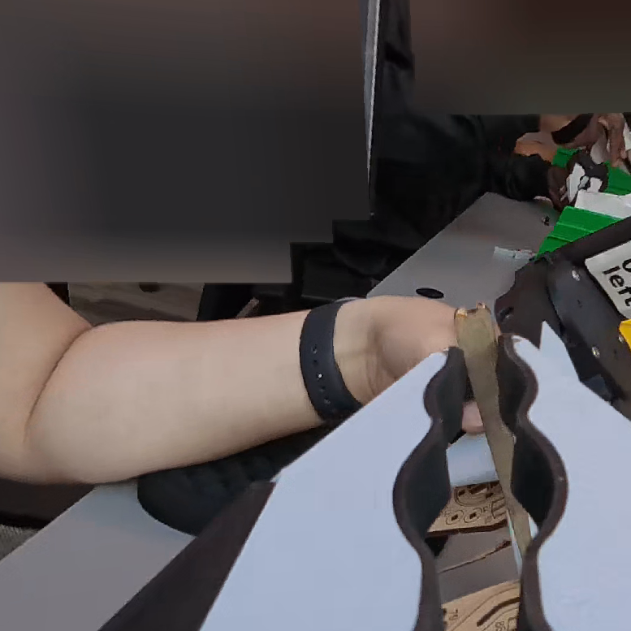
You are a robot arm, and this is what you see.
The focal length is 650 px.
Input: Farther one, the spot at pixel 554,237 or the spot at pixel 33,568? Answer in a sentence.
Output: The spot at pixel 554,237, it's more distant.
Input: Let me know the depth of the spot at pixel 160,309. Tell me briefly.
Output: Roughly 2.460 meters.
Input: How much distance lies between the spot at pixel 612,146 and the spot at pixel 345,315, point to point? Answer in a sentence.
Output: It comes to 0.942 meters.
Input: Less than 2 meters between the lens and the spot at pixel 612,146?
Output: Yes
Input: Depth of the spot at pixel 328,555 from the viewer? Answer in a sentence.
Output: The depth is 0.081 meters.
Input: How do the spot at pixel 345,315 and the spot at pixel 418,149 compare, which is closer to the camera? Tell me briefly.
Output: Looks like the spot at pixel 345,315.
